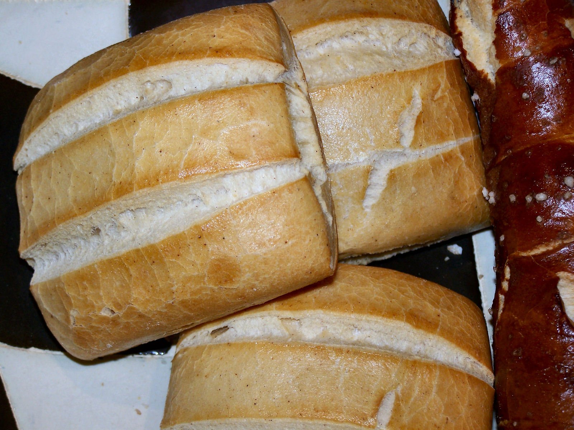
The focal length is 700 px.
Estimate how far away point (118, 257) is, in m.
0.231
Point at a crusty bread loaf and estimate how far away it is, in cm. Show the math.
Location: (172, 182)
Edge pixels: (54, 331), (290, 39)
Size in pixels = sqrt((290 - 54)**2 + (331 - 39)**2) = 375 px
Actual size ~ 12.3 cm
Depth = focal length * actual size / size in pixels = 700 * 12.3 / 375 = 23.0 cm
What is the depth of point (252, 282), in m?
0.227
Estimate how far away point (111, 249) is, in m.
0.233
